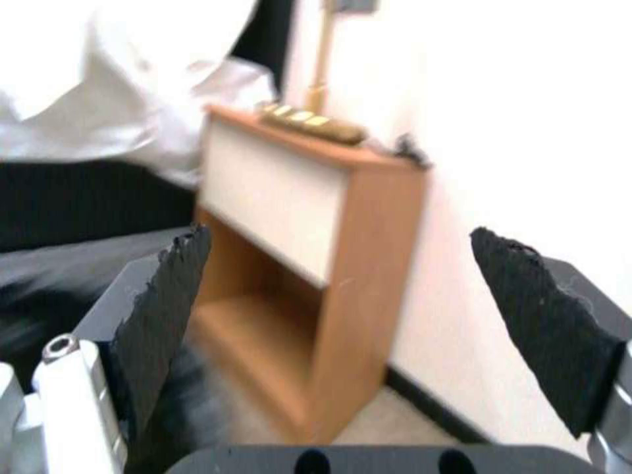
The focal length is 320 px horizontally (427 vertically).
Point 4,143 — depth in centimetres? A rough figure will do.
Estimated at 48 centimetres.

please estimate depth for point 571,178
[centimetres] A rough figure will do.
57 centimetres.

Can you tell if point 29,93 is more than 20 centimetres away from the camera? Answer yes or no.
Yes

